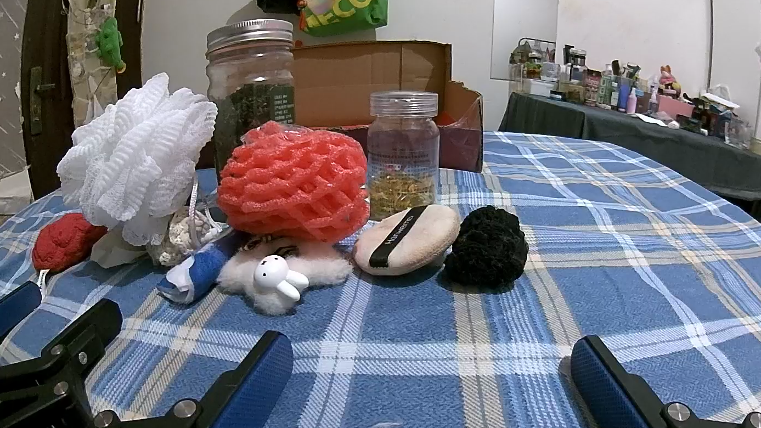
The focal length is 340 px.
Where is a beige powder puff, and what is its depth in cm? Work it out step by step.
Position in the image: (406, 240)
Edge pixels: (353, 259), (460, 223)
Size in pixels = √((460 - 353)² + (259 - 223)²) = 113 px
Physical size ≈ 5.2 cm
Distance from the camera = focal length · physical size / size in pixels = 340 · 5.2 / 113 = 15.6 cm
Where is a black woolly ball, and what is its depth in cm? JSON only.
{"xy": [488, 248], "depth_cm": 14.0}
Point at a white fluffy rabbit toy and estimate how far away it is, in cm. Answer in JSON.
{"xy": [280, 279], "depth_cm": 12.5}
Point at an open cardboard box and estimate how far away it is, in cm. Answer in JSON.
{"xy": [378, 78], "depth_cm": 48.8}
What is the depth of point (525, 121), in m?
1.171
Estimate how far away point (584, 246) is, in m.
0.182
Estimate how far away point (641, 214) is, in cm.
22.3
